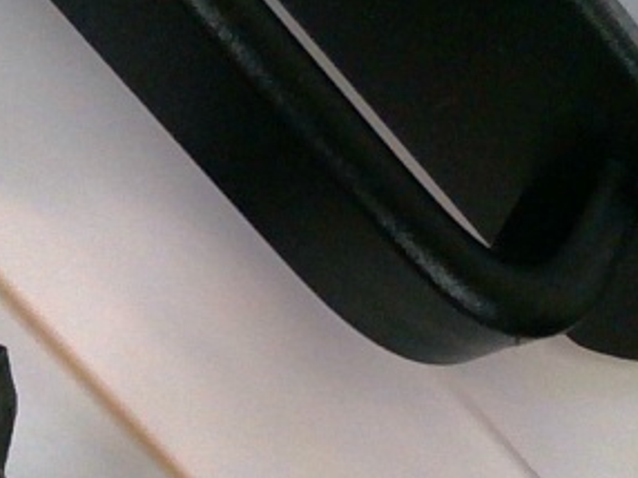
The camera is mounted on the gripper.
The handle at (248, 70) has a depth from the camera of 68 mm.
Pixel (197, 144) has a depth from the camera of 77 mm.
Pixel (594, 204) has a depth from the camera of 85 mm.
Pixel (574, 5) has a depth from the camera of 77 mm.
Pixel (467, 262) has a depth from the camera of 72 mm.
